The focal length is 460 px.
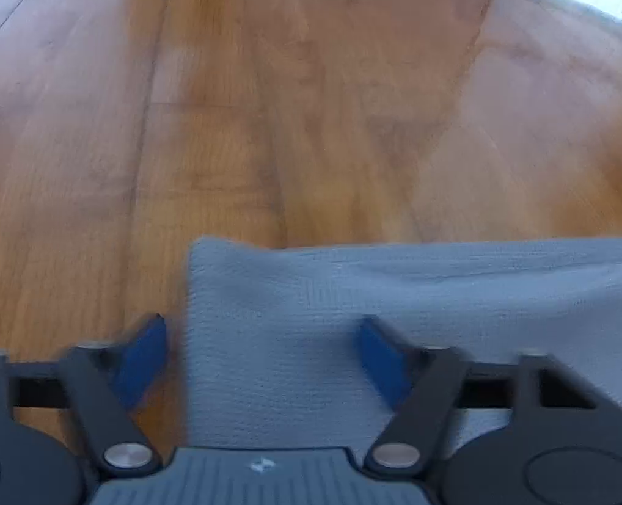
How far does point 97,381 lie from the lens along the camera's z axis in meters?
0.08

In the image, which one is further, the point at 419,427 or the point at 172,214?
the point at 172,214

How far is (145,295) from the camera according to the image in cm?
15.8

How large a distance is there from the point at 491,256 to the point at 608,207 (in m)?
0.14

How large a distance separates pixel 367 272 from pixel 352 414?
0.06m

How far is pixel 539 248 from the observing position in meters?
0.20

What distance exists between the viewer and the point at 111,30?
264mm

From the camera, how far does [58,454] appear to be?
57mm

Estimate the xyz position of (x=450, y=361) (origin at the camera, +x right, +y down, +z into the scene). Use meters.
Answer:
(0.032, 0.024, 0.097)

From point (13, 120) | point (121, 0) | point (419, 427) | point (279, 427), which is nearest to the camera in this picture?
point (419, 427)

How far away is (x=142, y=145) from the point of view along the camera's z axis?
20.3 cm

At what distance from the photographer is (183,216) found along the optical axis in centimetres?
18.3

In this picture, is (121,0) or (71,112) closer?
(71,112)

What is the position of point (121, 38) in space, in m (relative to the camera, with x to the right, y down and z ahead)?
(-0.122, -0.142, 0.260)

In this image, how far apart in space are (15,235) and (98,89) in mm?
108

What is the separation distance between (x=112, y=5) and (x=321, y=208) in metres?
0.24

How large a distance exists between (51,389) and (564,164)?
31.7 cm

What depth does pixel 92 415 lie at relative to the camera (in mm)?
70

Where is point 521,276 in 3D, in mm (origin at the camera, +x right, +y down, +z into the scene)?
(97, 12, 193)

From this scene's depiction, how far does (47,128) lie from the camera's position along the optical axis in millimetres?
197

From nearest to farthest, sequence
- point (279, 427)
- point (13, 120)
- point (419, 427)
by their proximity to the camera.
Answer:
point (419, 427)
point (279, 427)
point (13, 120)

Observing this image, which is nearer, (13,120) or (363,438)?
(363,438)

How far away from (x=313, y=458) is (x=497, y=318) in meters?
0.13
